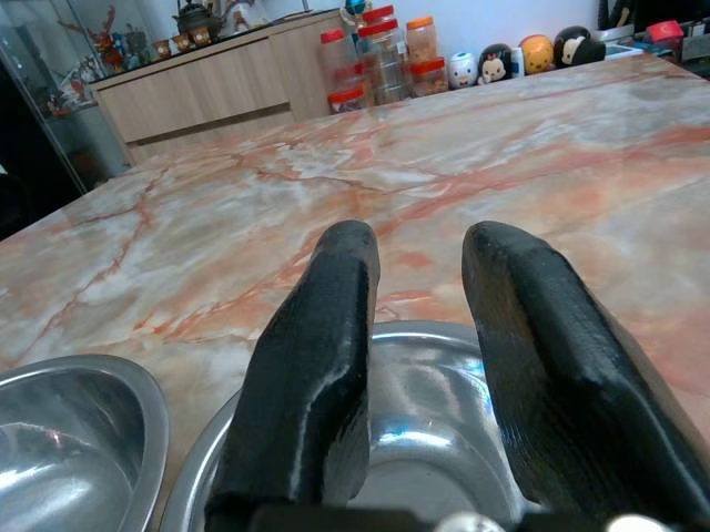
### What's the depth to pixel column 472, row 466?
Seen from the camera, pixel column 472, row 466 lies at a depth of 14.7 centimeters.

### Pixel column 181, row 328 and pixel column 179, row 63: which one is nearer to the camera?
Of pixel column 181, row 328 and pixel column 179, row 63, the lower depth value goes to pixel column 181, row 328.

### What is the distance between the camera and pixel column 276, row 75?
Relative to the camera, pixel column 276, row 75 sits at a depth of 107.3 centimeters.

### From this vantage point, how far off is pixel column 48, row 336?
From the lens, pixel column 48, row 336 is about 33.9 centimeters away.

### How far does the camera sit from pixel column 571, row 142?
From the look of it, pixel column 571, row 142 is 41.3 centimeters from the camera.

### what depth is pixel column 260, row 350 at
From the lens, pixel column 260, row 350 is about 6.6 centimeters away.

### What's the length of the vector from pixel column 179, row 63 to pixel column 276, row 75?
The distance separating pixel column 179, row 63 and pixel column 276, row 75 is roughly 26.5 centimeters.

